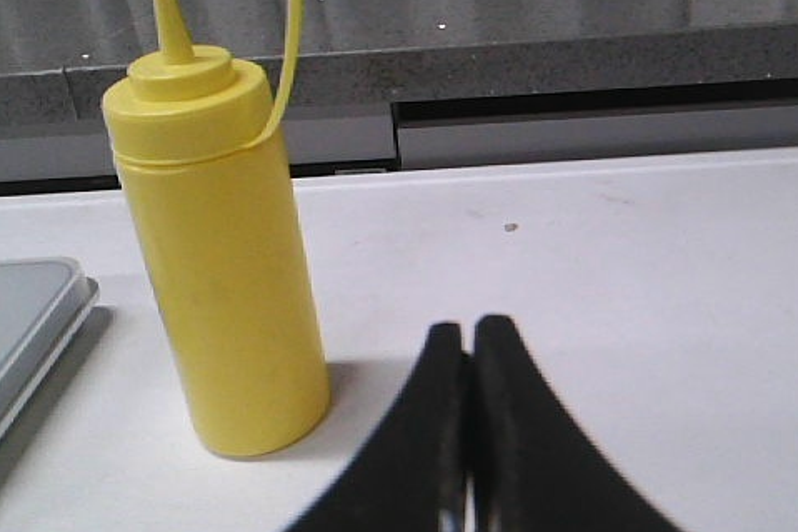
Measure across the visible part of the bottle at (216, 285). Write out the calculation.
Actual size ≈ 17.8 cm
Endpoints: (214, 48), (218, 455)
Apparent size = √((218 − 214)² + (455 − 48)²) = 407 px
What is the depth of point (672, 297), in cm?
44.4
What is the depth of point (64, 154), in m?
0.628
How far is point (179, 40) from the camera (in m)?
0.307
